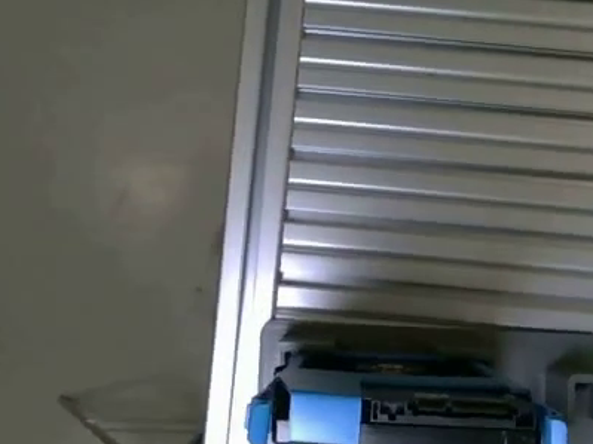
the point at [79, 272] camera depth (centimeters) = 125.8
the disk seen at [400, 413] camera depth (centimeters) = 20.9
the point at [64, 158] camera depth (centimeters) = 129.2
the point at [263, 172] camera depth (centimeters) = 38.6
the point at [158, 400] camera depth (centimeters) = 120.4
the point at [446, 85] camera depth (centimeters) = 37.8
